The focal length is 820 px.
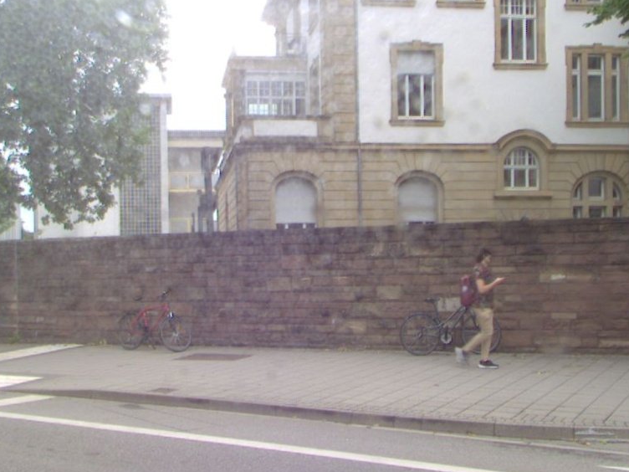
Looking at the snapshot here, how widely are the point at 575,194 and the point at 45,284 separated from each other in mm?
21998

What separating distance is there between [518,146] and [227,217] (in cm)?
1367

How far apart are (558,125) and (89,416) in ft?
87.5

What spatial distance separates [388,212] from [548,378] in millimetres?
19776

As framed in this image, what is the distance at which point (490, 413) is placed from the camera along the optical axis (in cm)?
926

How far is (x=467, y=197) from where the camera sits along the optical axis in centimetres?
3178

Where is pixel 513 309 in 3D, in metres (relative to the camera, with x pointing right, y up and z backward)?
(3.45, -1.24, -14.63)

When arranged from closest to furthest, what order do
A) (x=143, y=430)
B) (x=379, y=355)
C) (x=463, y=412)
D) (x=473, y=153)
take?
1. (x=143, y=430)
2. (x=463, y=412)
3. (x=379, y=355)
4. (x=473, y=153)

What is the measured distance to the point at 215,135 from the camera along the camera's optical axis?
197ft

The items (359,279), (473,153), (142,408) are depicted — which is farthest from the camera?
(473,153)

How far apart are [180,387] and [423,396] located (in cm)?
339

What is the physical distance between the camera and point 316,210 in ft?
102

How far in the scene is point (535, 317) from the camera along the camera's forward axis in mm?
14554

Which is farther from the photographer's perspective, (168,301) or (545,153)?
(545,153)

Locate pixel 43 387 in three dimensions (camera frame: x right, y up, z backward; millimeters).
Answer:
(-3995, -2145, -11720)

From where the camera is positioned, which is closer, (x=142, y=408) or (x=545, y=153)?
(x=142, y=408)

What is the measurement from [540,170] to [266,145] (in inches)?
419

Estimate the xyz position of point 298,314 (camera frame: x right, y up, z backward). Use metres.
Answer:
(-0.33, -1.46, -15.94)

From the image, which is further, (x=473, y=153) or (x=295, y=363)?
(x=473, y=153)

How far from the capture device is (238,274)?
646 inches

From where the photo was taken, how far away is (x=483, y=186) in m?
31.9

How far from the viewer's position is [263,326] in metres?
16.2

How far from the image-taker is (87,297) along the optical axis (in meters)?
17.6
